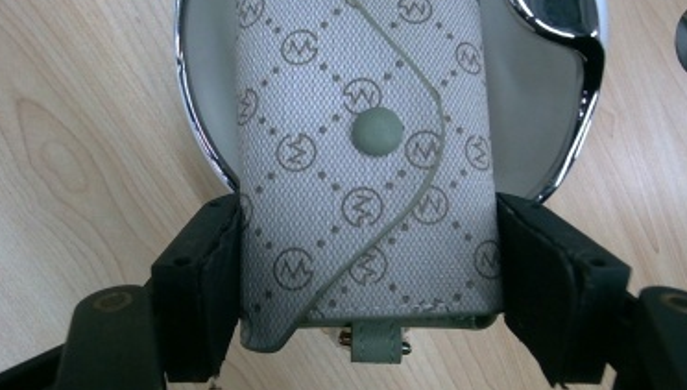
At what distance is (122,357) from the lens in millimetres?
53

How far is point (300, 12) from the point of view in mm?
89

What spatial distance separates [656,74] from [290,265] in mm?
303

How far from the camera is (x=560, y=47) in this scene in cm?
10.5

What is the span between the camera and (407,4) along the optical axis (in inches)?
3.54

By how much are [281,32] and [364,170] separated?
0.036 metres

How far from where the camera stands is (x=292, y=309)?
3.25 inches

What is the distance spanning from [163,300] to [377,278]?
41 mm

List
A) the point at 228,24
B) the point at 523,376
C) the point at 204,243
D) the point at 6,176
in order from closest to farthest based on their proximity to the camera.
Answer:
the point at 204,243 < the point at 228,24 < the point at 6,176 < the point at 523,376

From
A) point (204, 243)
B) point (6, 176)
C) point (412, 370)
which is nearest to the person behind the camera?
point (204, 243)

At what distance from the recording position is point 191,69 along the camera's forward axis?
12.1 cm

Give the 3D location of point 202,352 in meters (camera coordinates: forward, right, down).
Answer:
(0.069, -0.024, 0.027)

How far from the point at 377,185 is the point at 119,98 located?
147 mm

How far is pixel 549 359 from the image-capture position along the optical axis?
75 mm

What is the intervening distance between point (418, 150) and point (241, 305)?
50mm

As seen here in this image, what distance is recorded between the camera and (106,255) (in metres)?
0.178

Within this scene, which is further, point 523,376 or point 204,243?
point 523,376

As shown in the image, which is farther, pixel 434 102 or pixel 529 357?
pixel 529 357

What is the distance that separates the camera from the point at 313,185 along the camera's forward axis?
3.32 inches

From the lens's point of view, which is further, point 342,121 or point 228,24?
point 228,24

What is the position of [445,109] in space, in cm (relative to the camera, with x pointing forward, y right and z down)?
(8.7, 2.2, -1.8)

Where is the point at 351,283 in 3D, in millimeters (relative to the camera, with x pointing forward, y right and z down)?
(83, 2, 18)

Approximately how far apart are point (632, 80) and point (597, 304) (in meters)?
0.262
